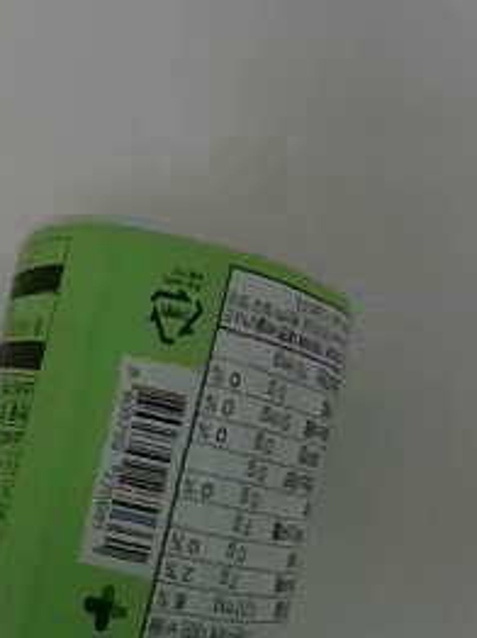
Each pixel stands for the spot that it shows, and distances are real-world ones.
what is distance between the spot at pixel column 98, row 553 and the spot at pixel column 405, row 101
Reply in plain English.
=> approx 0.124 m
Where along the depth axis is the spot at pixel column 166, row 461, counting from the camera? Reply in plain English.
=> Close to 0.147 m.
what depth is the spot at pixel column 195, row 234 at
Reply in plain English.
=> Roughly 0.217 m.
Which is the more faraway one, the spot at pixel column 405, row 101 or the spot at pixel column 98, row 553? Reply in plain English.
=> It would be the spot at pixel column 405, row 101.
